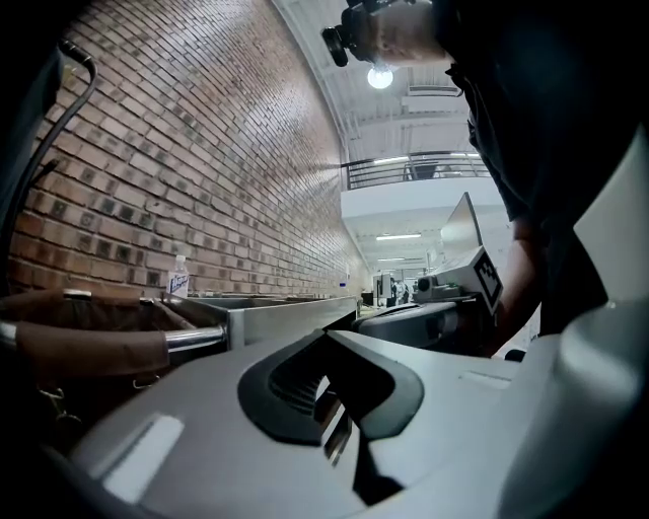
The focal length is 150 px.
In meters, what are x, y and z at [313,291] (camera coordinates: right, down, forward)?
(-0.086, 0.338, 1.504)

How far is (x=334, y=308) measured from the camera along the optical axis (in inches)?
19.55

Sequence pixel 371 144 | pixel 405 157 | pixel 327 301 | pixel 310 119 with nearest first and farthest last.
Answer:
pixel 327 301
pixel 310 119
pixel 405 157
pixel 371 144

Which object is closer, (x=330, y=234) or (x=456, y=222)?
(x=456, y=222)

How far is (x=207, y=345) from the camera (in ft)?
0.470

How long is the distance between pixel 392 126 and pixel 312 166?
383.6cm

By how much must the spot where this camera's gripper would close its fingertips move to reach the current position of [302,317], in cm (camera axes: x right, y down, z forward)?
(-5.1, 7.9, 21.2)

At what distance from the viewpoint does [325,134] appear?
2.255 meters

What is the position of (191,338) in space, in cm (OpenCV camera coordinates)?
(-14.6, 9.0, 12.8)

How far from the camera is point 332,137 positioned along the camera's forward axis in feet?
8.922

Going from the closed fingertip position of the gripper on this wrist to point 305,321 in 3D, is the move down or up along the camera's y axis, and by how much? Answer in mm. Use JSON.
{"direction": "down", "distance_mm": 93}

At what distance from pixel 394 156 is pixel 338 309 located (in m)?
3.717

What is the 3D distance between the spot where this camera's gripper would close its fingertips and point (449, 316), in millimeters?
113

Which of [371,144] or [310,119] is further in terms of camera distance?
[371,144]

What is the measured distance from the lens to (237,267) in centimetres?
69.2

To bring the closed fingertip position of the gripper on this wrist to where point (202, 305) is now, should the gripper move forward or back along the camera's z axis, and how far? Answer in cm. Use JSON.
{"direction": "forward", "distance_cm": 9.1}

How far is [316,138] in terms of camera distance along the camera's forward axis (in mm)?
1872

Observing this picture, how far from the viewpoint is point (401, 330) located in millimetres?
118

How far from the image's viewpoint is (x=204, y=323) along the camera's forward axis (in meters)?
0.192

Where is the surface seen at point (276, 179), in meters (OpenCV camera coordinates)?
(-0.331, -0.560, 1.008)

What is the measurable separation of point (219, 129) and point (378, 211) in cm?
256.6

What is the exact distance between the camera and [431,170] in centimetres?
250.0

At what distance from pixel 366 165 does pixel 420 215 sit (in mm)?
1635

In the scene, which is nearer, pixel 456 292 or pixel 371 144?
pixel 456 292

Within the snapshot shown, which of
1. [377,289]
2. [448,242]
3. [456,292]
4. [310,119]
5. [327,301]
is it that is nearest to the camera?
[456,292]

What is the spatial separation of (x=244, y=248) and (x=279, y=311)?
60.2 cm

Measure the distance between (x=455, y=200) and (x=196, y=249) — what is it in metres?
3.402
